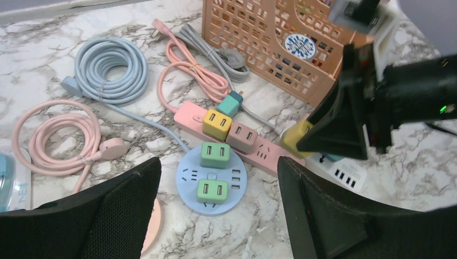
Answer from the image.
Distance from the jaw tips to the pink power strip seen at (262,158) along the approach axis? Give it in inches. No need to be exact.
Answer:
5 in
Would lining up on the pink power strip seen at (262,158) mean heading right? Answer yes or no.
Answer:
yes
